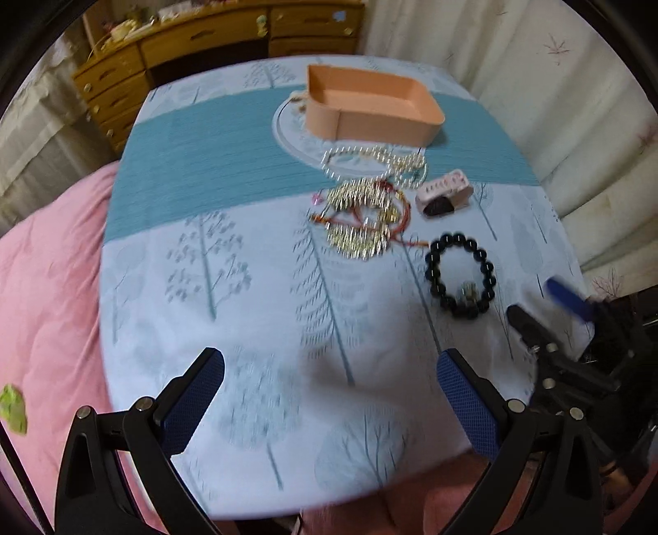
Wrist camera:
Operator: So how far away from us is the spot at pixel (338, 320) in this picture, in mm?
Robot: Approx. 211 millimeters
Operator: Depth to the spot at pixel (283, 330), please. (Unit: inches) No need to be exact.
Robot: Approx. 8 inches
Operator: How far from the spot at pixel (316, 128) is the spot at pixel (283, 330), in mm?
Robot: Approx. 232 millimeters
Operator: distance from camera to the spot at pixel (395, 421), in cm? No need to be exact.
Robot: Approx. 19 centimeters
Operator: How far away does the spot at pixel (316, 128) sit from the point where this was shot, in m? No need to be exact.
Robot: Approx. 0.26 meters
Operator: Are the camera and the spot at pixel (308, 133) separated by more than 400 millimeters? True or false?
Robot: False
